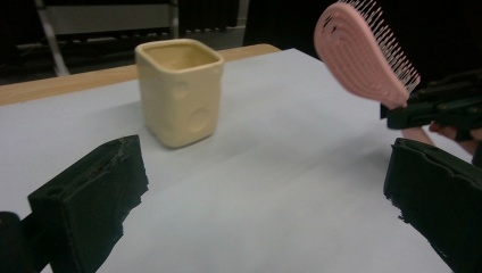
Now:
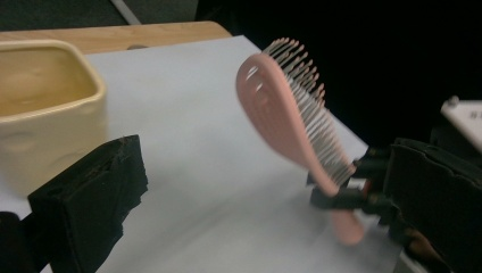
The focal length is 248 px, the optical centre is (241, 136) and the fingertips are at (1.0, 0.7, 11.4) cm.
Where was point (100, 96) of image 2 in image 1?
[221, 61]
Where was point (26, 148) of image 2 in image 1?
[183, 96]
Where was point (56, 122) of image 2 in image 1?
[199, 77]
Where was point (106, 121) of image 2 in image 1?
[221, 86]
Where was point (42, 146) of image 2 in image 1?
[190, 96]
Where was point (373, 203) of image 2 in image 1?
[443, 108]
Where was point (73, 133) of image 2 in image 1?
[205, 90]
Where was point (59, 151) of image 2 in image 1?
[196, 104]
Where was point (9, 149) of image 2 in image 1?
[175, 96]
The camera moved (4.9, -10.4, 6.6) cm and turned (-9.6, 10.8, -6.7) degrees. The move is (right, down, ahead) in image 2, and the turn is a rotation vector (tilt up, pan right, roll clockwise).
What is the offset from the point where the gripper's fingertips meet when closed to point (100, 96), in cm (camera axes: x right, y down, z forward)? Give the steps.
In image 1: (221, 61)
Lens distortion: small
With the camera's turn undone = (221, 61) rotated by (9.6, -10.8, 6.7) degrees = (182, 4)
Shift in y = 4 − 96 = -92 px
Pixels from centre = 4 − 136 = -132 px
Depth = (focal length × move down − pixels from centre × move ahead) / shift = (248 × (-10.4) − (-132) × 6.6) / (-92) = (-2579.2 − (-871.2)) / (-92) = -1708 / (-92) = 18.6 cm
Right of the camera = (x − centre x) × depth / focal length = (100 − 241) × 18.6 / 248 = -10.6 cm
Down from the camera = (y − centre y) × depth / focal length = (96 − 136) × 18.6 / 248 = -3.0 cm
From the fingertips = (right, down, depth) − fingertips = (-10.6, -3.0, 18.6) − (1.0, 0.7, 11.4) = (-11.6, -3.7, 7.2) cm
If I closed now, would that point be between the fingertips? no
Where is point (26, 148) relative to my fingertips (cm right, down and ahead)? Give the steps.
In image 1: (183, 96)
Lens distortion: small
With the camera's turn undone = (183, 96) rotated by (9.6, -10.8, 6.7) degrees = (135, 37)
Shift in y = 37 − 148 = -111 px
Pixels from centre = 37 − 136 = -99 px
Depth = (focal length × move down − pixels from centre × move ahead) / shift = (248 × (-10.4) − (-99) × 6.6) / (-111) = (-2579.2 − (-653.4)) / (-111) = -1925.8 / (-111) = 17.3 cm
Right of the camera = (x − centre x) × depth / focal length = (26 − 241) × 17.3 / 248 = -15.0 cm
Down from the camera = (y − centre y) × depth / focal length = (148 − 136) × 17.3 / 248 = 0.8 cm
From the fingertips = (right, down, depth) − fingertips = (-15.0, 0.8, 17.3) − (1.0, 0.7, 11.4) = (-16.0, 0.1, 5.9) cm
If I closed now, would that point be between the fingertips? no
